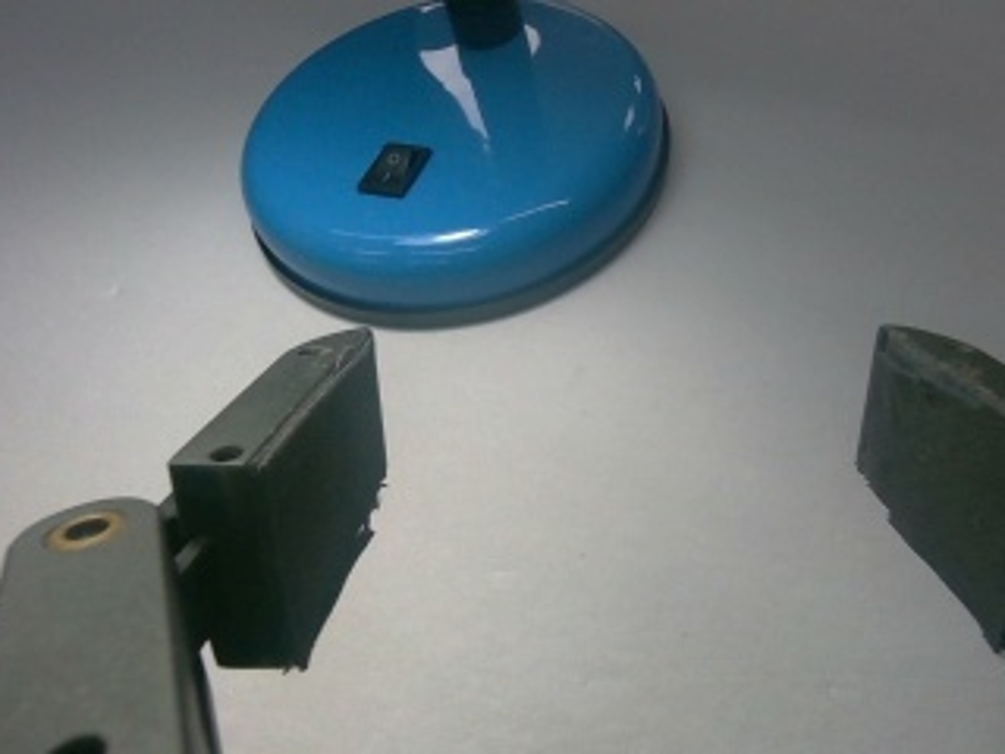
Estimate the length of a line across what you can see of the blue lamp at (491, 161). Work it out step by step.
True size ≈ 13.2 cm
Edge pixels: (243, 161), (664, 161)
Size in the image = 664 − 243 = 421 px
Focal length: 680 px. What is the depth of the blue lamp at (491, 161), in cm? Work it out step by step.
Distance = focal length × true size ÷ size in the image = 680 × 13.2 ÷ 421 = 21.3 cm
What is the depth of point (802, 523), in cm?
15.6
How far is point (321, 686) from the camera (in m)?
0.146
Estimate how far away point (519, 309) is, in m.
0.198
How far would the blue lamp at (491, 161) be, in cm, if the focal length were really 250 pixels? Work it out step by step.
Distance = focal length × true size ÷ size in the image = 250 × 13.2 ÷ 421 = 7.8 cm
